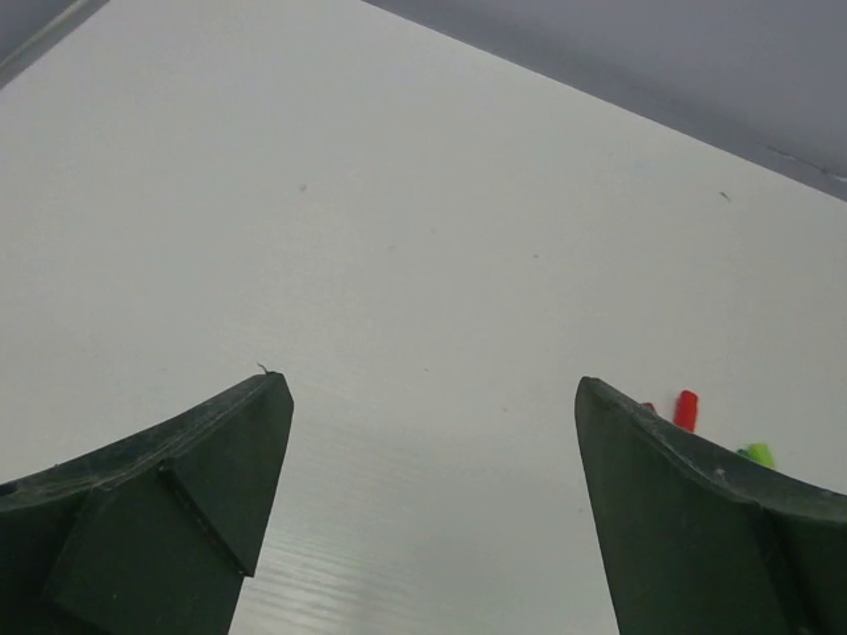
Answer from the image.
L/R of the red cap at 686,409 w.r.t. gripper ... right
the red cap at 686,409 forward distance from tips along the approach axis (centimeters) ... 10.7
